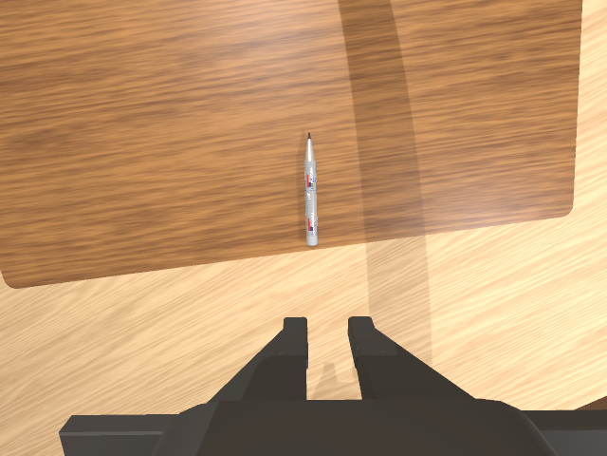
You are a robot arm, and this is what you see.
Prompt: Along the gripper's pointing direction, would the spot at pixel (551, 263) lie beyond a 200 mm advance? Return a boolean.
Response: true

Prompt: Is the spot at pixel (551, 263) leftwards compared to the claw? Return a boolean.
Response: false

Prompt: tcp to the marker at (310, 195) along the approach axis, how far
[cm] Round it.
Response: approx. 27 cm

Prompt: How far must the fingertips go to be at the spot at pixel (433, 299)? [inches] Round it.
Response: approx. 14 in

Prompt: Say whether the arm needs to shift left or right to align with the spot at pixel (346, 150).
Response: right

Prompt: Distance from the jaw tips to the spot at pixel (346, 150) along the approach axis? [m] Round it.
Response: approx. 0.28 m

